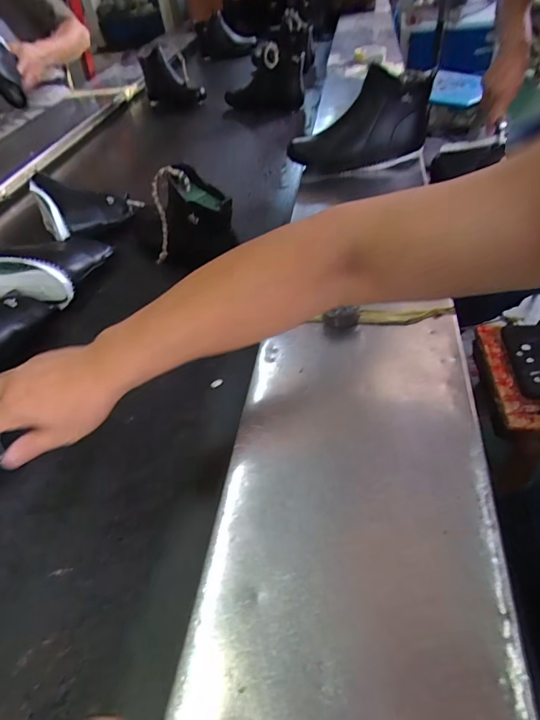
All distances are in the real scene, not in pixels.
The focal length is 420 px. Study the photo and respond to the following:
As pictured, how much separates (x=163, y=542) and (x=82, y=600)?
0.08 metres

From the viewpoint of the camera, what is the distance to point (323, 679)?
0.895 feet

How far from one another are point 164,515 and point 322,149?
0.71 metres

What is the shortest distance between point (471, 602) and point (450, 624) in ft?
0.07

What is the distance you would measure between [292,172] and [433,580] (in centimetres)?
78.3

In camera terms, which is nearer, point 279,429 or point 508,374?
point 279,429

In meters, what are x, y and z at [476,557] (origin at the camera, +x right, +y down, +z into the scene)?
(0.154, 0.148, 0.313)

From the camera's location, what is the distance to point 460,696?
0.26 metres

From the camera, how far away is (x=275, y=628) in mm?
293

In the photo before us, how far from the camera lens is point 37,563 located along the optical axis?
0.38 metres

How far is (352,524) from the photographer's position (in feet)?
1.11

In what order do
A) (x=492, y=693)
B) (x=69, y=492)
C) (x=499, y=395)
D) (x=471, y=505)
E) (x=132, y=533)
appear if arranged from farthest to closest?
1. (x=499, y=395)
2. (x=69, y=492)
3. (x=132, y=533)
4. (x=471, y=505)
5. (x=492, y=693)

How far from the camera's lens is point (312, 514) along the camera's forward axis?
34.7cm

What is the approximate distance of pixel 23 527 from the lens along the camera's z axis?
41.0cm

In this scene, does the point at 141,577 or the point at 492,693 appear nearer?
the point at 492,693

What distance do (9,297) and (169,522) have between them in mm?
399

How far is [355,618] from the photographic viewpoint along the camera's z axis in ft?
0.97

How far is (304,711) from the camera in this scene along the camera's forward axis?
10.34 inches

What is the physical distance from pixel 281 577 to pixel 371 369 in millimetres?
230

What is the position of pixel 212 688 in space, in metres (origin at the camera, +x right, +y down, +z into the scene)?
(-0.038, 0.215, 0.274)

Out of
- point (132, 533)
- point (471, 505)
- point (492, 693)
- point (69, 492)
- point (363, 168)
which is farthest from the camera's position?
point (363, 168)

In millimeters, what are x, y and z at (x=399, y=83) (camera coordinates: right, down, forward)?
(222, -475, 720)

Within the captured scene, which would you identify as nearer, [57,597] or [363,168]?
[57,597]
